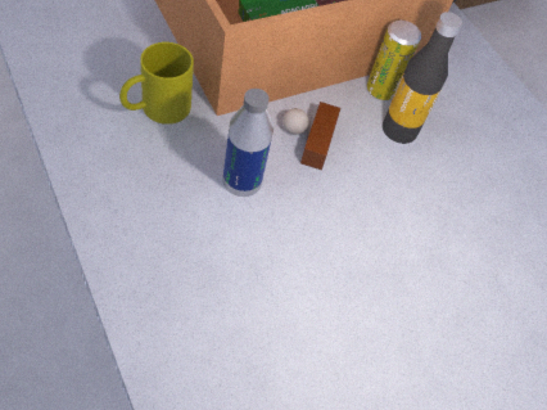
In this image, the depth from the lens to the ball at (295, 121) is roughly 37.5 inches.
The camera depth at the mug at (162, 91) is 35.5 inches.
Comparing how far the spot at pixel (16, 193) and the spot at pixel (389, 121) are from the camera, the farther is the spot at pixel (16, 193).
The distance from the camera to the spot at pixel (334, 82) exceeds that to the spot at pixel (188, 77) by 5.8 inches.
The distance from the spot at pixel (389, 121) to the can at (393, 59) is 3.7 inches.
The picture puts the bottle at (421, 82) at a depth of 35.1 inches.
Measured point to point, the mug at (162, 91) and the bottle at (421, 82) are 14.3 inches apart.
